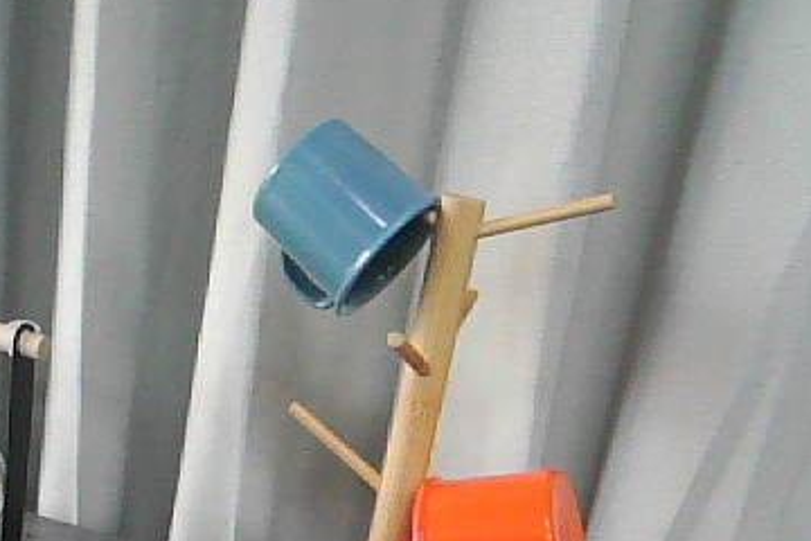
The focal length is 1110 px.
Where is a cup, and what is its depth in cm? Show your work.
Position in the image: (343, 210)
Edges: (276, 168), (397, 272)
Apparent span = √((397 − 276)² + (272 − 168)²) = 160 px
Actual span ≈ 7.8 cm
Depth = focal length × actual span / apparent span = 1110 × 7.8 / 160 = 54.1 cm
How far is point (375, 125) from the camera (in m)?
0.675
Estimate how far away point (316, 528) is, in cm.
76.0
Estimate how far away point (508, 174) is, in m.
0.637
